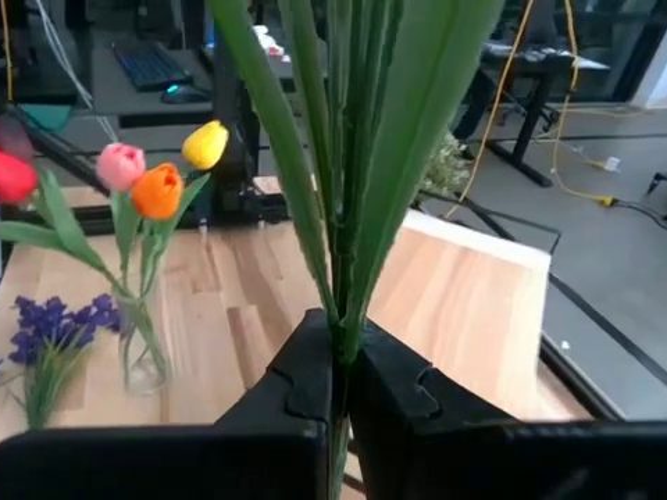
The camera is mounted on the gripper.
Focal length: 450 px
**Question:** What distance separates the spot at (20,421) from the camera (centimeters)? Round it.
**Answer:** 46

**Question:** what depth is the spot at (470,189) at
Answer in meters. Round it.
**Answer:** 2.99

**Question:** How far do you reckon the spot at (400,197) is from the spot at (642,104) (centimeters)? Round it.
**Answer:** 578

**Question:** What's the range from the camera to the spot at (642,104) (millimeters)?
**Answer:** 4735

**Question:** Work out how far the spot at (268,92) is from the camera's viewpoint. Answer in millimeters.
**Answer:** 77

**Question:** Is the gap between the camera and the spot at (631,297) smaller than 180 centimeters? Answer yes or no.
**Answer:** No.

